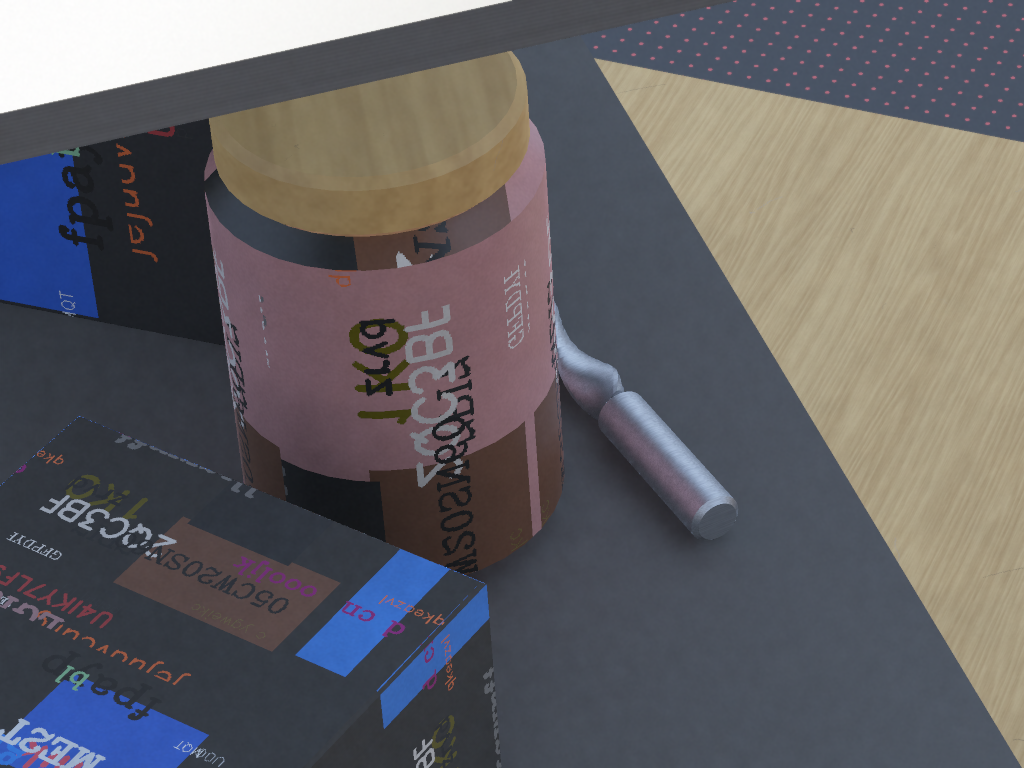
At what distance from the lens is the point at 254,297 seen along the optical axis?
0.763 meters

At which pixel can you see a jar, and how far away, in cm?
(394, 308), 75.1 cm

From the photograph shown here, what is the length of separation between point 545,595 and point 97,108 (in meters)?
0.357

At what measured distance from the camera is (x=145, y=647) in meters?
0.707

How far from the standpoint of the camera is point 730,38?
2.569m

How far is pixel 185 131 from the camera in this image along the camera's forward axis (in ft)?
2.752

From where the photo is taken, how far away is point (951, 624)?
121.5 centimetres

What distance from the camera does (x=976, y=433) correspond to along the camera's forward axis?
1.290 m

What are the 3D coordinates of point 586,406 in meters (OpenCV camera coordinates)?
(0.017, 0.005, 0.847)

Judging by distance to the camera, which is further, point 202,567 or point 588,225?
point 588,225

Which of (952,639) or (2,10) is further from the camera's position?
(952,639)

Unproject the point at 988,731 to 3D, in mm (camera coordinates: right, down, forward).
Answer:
(99, 73, 764)

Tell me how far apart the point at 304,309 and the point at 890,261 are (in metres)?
0.642

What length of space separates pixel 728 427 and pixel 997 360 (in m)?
0.493

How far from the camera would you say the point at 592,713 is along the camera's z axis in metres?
0.775

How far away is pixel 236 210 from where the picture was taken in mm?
758

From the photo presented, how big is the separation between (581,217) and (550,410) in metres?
0.120
